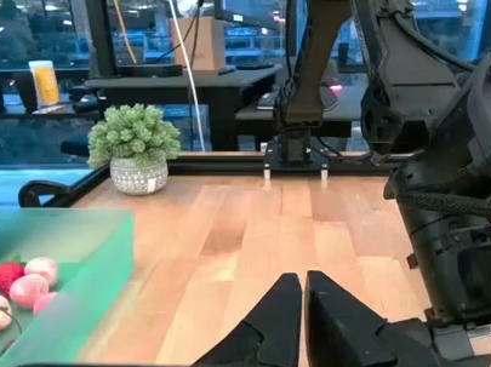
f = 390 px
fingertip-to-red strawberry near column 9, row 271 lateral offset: 27.5 cm to the left.
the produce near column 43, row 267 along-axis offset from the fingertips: 26.7 cm.
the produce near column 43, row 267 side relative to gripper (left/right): Left.
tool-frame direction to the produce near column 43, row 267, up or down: Down.
